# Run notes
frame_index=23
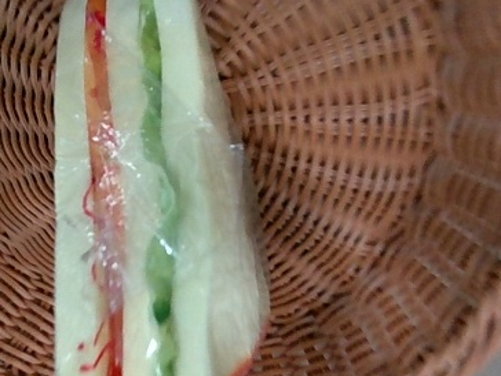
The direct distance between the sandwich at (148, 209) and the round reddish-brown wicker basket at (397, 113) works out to 102 millimeters.
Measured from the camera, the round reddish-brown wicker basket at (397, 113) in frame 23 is 200 millimeters away.
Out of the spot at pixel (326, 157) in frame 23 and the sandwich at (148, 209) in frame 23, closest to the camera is the sandwich at (148, 209) in frame 23.
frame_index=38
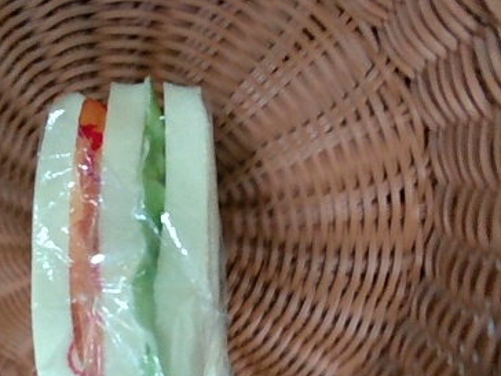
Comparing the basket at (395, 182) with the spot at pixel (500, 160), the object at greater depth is the basket at (395, 182).
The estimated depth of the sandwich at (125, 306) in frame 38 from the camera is 128 millimeters.
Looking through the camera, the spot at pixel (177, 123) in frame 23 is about 154 millimeters away.
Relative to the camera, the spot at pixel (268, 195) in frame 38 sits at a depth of 197 millimeters.
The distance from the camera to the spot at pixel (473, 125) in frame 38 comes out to 164 millimeters.
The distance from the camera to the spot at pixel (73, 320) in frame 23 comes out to 136 millimeters.
